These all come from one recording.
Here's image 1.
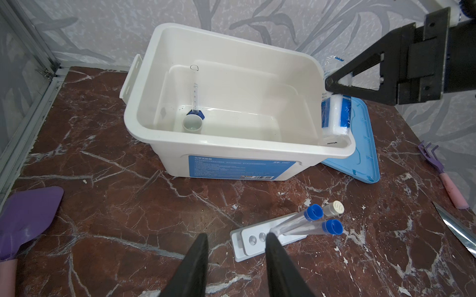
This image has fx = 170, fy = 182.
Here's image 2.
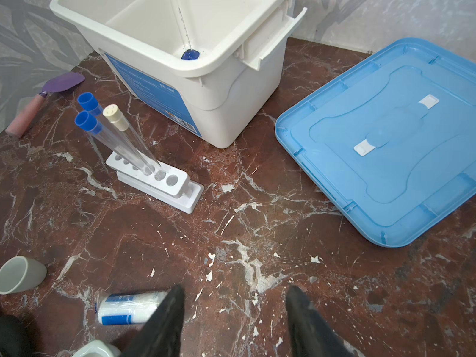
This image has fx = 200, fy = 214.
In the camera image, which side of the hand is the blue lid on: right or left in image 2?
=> left
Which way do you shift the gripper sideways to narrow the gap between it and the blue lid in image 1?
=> right
